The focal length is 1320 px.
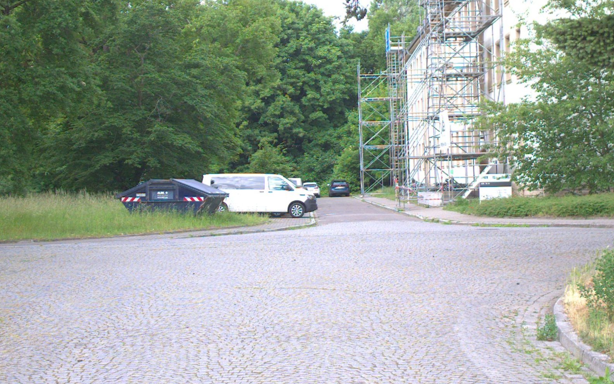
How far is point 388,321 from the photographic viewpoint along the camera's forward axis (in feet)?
48.3

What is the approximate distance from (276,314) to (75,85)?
148 ft

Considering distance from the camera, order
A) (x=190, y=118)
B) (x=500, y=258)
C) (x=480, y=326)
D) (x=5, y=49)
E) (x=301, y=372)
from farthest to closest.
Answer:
(x=190, y=118) → (x=5, y=49) → (x=500, y=258) → (x=480, y=326) → (x=301, y=372)

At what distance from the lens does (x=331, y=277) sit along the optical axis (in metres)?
21.0

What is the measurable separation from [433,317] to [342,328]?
137 cm

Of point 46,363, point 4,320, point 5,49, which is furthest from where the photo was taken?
point 5,49

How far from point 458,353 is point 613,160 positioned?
3395cm

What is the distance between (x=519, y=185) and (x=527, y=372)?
41360mm

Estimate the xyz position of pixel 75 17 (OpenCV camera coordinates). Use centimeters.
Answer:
(-1016, -760, 5826)

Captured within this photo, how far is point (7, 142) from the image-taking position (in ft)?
192

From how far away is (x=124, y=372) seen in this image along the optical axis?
1136 centimetres

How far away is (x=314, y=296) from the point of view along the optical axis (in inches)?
697

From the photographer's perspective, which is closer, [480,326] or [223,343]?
[223,343]

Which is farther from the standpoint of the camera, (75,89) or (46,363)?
(75,89)

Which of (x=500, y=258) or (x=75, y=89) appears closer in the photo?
(x=500, y=258)

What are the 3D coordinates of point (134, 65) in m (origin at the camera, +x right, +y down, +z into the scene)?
(-9.66, -7.04, 74.20)

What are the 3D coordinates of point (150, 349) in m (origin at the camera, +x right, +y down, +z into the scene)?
(-1.52, 1.51, 12.80)

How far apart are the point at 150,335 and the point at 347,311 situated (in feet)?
8.96

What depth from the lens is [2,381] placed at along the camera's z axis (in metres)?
11.3

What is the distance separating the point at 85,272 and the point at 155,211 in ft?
67.6

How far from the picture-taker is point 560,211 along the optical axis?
43654 mm

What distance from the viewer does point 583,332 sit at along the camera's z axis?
1277cm

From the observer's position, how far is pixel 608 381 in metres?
10.7
